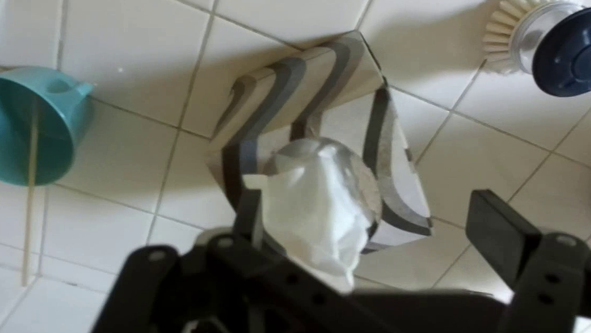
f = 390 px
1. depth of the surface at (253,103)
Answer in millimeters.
Around 260 millimeters
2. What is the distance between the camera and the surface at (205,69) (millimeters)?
Around 330 millimeters
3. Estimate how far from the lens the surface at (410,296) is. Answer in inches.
Around 3.8 inches
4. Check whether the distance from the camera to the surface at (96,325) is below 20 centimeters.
Yes
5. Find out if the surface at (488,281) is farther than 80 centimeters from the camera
No
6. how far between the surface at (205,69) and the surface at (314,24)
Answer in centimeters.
Around 10.0 centimeters
